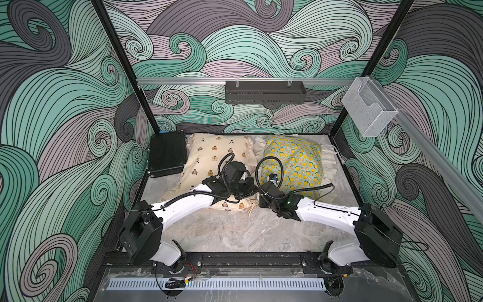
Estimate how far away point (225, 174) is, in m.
0.636
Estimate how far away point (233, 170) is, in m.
0.624
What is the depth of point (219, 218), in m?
0.877
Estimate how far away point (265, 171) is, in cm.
91.9
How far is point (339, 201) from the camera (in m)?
0.926
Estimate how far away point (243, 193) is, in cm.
70.7
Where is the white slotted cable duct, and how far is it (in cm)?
(314, 282), 70.9 cm
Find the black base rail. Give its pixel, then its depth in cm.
(194, 264), 73.9 cm
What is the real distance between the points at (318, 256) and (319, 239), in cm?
7.9
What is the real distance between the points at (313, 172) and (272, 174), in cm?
28.5
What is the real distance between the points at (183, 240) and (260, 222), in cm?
35.9
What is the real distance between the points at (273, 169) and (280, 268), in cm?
43.3
